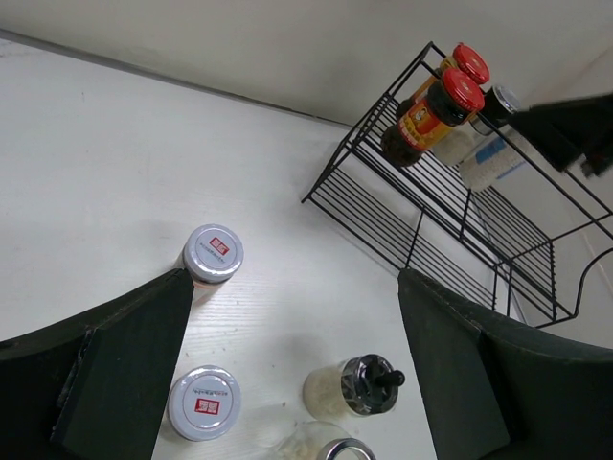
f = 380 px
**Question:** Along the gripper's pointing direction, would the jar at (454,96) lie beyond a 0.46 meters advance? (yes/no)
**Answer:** No.

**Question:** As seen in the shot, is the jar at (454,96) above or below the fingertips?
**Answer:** Above.

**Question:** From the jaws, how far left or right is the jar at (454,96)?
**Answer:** 0.181 meters to the right.

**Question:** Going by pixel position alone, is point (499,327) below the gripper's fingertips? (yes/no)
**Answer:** Yes.

